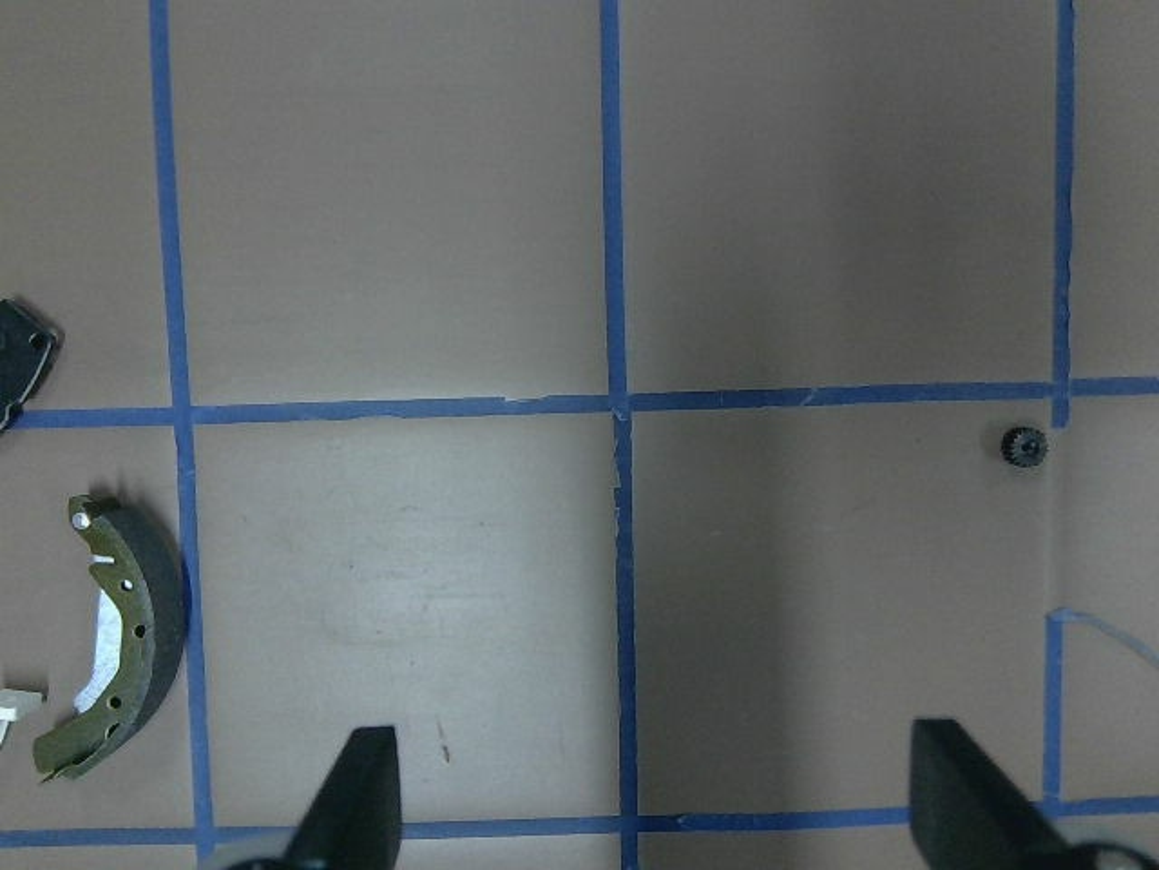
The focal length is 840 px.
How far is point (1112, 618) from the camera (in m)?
0.471
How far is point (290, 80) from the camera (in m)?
0.446
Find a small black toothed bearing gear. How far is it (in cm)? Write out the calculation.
Position in the image: (1024, 444)
Edge pixels: (1002, 446), (1047, 446)
Size in the image = 1047 − 1002 = 45 px
Physical size ≈ 2.4 cm
Depth = focal length × physical size ÷ size in the image = 840 × 2.4 ÷ 45 = 44.8 cm
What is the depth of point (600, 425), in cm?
46.1
